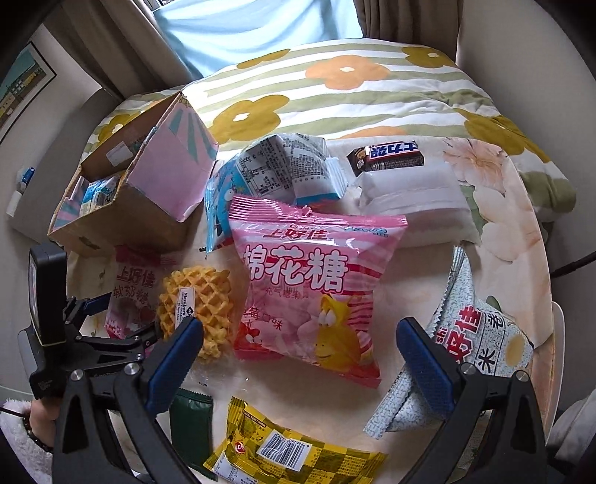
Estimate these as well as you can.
Between the spot at pixel (256,285) and the dark chocolate bar located at (387,156), how far is it? (in mm) 165
If I drew a straight line from the candy bag located at (130,293) to the white pack located at (414,197), how long would it be? (in mm) 290
Camera-to-candy bag located at (130,293) range? (in mm) 200
Give me the range from the camera to the grey-white bag located at (469,335). (in mm) 87
Report the depth value at the box located at (148,201). (in mm) 174
As seen in the photo, which lies farther from the camera: the dark green sachet located at (190,420) or the spot at pixel (256,285)? dark green sachet located at (190,420)
Depth to the dark chocolate bar located at (387,156), please. (in mm) 189
